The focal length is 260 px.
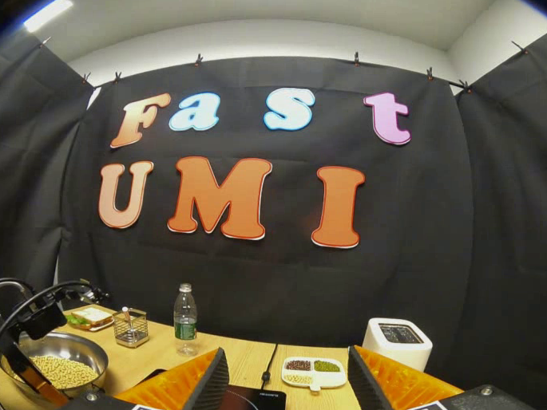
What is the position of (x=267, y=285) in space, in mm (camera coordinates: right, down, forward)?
(-20, 272, 761)

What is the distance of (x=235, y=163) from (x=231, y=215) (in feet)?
0.624

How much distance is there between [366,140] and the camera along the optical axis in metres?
0.810

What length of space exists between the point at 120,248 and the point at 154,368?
1.793 feet

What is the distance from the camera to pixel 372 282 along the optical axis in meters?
0.728

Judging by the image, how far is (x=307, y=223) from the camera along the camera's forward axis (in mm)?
779

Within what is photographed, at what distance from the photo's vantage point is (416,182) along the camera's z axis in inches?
30.40

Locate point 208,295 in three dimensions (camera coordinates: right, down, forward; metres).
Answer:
(-0.210, 0.320, 0.776)

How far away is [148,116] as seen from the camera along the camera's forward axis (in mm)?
923

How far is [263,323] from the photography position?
0.740m

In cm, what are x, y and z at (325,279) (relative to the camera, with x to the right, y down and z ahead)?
(15.7, 24.8, 74.5)

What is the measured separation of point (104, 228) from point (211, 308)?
0.555 meters

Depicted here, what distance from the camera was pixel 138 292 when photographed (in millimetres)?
808

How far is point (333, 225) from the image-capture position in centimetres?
76.9

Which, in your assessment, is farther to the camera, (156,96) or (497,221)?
(156,96)

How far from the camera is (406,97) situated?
0.838m

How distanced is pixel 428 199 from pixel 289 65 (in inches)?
29.26

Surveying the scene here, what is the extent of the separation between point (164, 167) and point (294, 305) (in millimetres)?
685

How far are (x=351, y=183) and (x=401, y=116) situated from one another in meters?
0.367
